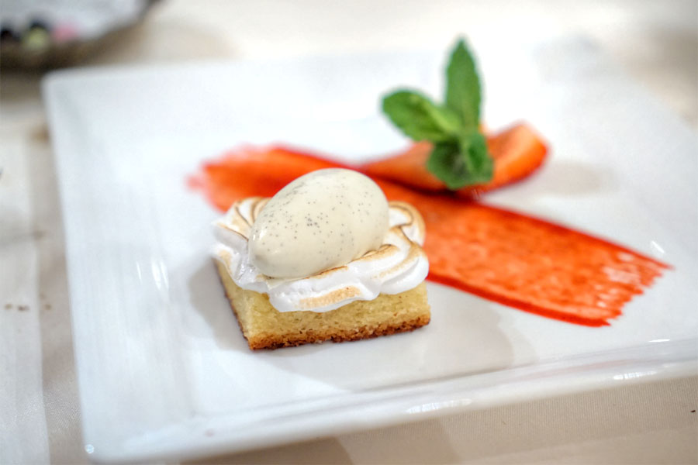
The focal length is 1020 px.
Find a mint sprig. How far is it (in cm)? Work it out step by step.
Position in the image: (447, 123)
Edges: (450, 53), (463, 185)
Apparent size = sqrt((463 - 450)^2 + (185 - 53)^2) = 133 px
Real size ≈ 4.6 cm
Depth = focal length * real size / apparent size = 1020 * 4.6 / 133 = 35.3 cm
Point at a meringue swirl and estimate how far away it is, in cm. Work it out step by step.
Position in the image: (330, 282)
Edges: (214, 257), (428, 265)
Apparent size = sqrt((428 - 214)^2 + (265 - 257)^2) = 214 px
Real size ≈ 6.0 cm
Depth = focal length * real size / apparent size = 1020 * 6.0 / 214 = 28.6 cm
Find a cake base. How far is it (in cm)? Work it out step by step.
Position in the image: (324, 322)
Edges: (236, 316), (430, 318)
Apparent size = sqrt((430 - 236)^2 + (318 - 316)^2) = 194 px
Real size ≈ 5.5 cm
Depth = focal length * real size / apparent size = 1020 * 5.5 / 194 = 28.9 cm
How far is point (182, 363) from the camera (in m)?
0.279
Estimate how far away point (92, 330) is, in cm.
27.8
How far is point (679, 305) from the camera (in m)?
0.302
